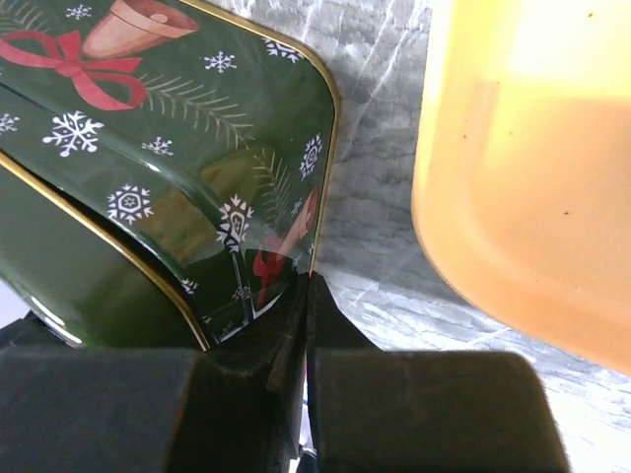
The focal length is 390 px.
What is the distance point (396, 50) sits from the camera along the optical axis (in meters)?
0.075

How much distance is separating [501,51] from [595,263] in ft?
0.170

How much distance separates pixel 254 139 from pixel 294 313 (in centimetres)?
4.7

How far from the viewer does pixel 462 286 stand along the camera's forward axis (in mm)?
97

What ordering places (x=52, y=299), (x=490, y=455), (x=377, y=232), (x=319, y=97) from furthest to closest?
1. (x=377, y=232)
2. (x=319, y=97)
3. (x=52, y=299)
4. (x=490, y=455)

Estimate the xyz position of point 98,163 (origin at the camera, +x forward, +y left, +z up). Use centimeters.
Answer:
(7.5, 4.4, 1.4)

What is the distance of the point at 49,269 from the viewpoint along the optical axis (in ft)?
0.223

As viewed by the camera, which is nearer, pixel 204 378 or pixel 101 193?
pixel 204 378

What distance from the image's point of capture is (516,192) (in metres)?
0.081

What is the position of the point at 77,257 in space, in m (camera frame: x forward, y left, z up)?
(0.069, 0.044, -0.004)

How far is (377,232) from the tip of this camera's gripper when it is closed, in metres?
0.040

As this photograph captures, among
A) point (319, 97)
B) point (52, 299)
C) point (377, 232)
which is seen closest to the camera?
point (52, 299)

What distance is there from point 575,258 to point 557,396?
0.268 feet

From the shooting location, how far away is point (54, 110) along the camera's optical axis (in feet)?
0.262

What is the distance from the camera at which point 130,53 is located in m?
0.088

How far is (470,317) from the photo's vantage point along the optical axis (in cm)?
13.1

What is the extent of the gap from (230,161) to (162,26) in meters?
0.042

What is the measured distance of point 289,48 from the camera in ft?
0.288

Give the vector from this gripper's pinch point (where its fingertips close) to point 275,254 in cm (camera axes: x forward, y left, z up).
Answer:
(-4.4, 0.8, 1.3)

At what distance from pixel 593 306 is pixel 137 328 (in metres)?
0.101

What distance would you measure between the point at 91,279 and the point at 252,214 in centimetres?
3.4

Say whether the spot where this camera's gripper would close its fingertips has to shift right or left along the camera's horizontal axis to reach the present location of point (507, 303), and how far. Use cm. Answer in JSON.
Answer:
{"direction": "right", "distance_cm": 5.1}

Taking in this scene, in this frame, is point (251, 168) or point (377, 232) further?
point (377, 232)

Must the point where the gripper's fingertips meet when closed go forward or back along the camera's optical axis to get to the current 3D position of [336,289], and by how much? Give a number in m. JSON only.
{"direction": "forward", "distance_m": 0.020}

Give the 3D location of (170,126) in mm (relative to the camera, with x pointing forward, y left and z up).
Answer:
(79, 31, 22)

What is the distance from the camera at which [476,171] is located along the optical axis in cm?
8.2
